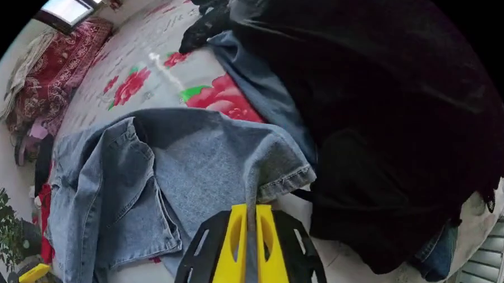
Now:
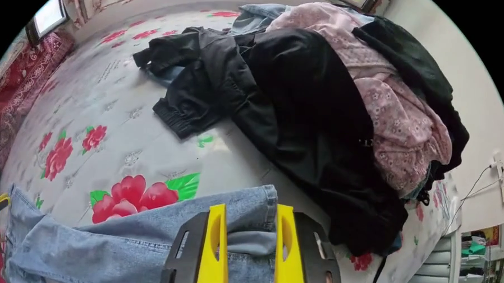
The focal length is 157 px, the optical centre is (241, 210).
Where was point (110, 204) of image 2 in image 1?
[211, 95]
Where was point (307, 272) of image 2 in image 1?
on the gripper
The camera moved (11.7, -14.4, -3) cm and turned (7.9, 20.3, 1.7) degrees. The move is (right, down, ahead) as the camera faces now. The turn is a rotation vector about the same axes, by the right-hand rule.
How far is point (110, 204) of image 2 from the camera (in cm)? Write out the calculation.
Same point in image 1: (211, 95)
Lens distortion: too large to triangulate
Depth by eye ≈ 23.5 cm
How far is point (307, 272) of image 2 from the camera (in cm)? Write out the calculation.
Same point in image 1: it moves with the camera, so can't triangulate
Depth by eye ≈ 6.8 cm
